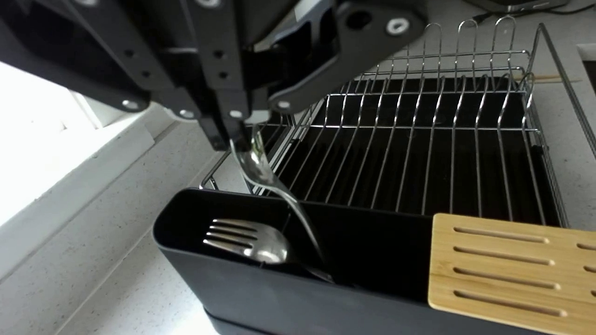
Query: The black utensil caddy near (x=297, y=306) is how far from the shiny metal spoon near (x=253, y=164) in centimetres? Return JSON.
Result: {"result_cm": 12}
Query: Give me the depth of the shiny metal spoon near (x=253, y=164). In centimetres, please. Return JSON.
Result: {"result_cm": 16}
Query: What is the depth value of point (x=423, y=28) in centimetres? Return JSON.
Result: {"result_cm": 8}
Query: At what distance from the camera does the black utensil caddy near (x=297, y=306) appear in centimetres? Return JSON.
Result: {"result_cm": 23}
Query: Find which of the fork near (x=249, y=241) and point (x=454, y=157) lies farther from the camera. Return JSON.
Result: {"result": "point (x=454, y=157)"}
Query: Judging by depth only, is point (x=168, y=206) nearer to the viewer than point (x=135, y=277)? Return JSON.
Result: {"result": true}
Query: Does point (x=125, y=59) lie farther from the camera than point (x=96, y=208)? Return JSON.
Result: {"result": false}
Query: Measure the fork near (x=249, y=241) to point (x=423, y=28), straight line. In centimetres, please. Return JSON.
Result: {"result_cm": 17}
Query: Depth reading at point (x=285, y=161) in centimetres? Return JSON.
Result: {"result_cm": 46}
